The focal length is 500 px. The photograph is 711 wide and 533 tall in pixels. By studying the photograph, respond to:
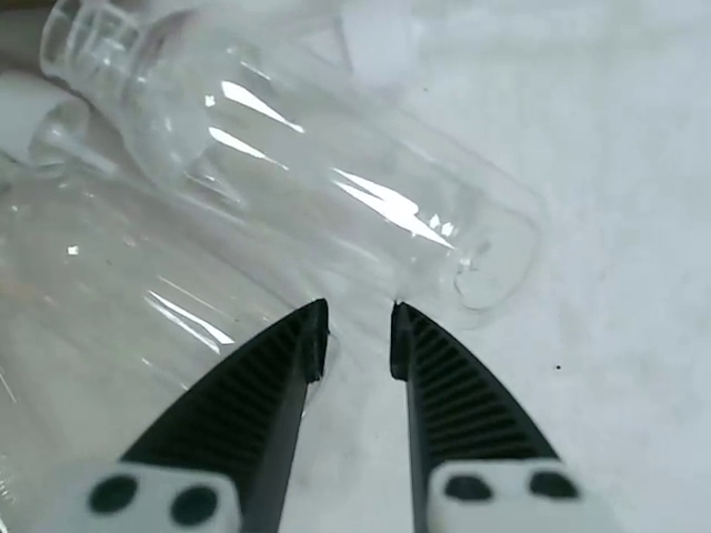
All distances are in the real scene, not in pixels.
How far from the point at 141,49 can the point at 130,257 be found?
2.55 inches

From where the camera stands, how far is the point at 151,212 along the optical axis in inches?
6.38

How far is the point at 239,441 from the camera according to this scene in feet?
0.29

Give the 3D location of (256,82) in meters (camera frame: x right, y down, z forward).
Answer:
(-0.033, -0.055, 0.150)

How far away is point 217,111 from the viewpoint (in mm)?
151

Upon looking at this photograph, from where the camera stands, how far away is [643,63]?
0.15 meters

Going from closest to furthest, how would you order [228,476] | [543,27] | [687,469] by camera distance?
[228,476], [543,27], [687,469]

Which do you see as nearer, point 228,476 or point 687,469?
point 228,476

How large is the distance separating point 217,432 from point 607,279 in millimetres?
131

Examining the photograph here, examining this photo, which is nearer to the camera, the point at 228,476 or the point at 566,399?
the point at 228,476

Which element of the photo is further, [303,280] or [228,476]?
[303,280]

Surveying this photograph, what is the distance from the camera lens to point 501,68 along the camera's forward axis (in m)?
0.15

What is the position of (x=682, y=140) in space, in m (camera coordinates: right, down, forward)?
(0.096, -0.038, 0.152)

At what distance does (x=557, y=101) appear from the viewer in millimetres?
150

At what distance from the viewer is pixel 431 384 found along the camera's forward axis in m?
0.11

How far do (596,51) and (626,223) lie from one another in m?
0.05

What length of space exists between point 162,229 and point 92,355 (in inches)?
2.11

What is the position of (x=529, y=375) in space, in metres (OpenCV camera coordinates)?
(0.056, 0.037, 0.173)

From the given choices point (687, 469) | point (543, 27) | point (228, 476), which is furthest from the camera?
point (687, 469)

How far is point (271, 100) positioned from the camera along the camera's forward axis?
5.95 inches

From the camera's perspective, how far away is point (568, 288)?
0.16 meters

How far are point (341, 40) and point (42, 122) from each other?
8.8 cm

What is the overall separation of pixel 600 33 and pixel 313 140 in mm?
89
